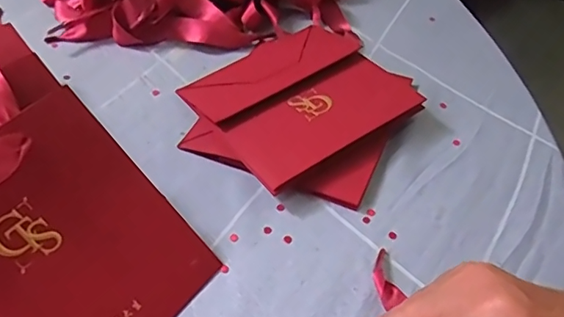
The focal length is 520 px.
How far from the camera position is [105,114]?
0.408 meters

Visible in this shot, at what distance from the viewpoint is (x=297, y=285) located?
313mm

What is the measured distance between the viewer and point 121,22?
1.480 ft

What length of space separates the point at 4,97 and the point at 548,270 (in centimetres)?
33.4

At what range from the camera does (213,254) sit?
319mm

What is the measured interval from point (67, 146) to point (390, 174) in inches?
8.34

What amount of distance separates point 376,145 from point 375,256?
3.62 inches

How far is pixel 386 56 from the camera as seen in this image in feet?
1.536

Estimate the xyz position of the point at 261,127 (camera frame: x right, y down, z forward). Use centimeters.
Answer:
(-1.4, -2.3, 37.8)

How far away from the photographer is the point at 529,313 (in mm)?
196

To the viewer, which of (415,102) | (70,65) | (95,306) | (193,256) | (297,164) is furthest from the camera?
(70,65)

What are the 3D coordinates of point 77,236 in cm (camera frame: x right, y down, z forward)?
(-11.0, 4.2, 28.4)

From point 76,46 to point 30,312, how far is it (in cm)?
27.3

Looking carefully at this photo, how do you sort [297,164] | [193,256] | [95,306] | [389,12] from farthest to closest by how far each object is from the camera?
[389,12] → [297,164] → [193,256] → [95,306]

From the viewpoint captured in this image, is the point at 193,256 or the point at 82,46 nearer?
the point at 193,256

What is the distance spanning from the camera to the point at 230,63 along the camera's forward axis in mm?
449

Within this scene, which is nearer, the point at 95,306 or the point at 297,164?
the point at 95,306

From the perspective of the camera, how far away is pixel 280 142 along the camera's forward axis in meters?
0.364

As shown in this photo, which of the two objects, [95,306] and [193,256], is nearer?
[95,306]

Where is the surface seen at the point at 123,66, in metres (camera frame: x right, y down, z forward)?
(-0.135, -0.078, 0.449)

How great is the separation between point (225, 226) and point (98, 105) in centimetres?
15.6

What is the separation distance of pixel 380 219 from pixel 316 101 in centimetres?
10.4

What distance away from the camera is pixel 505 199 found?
1.169 ft
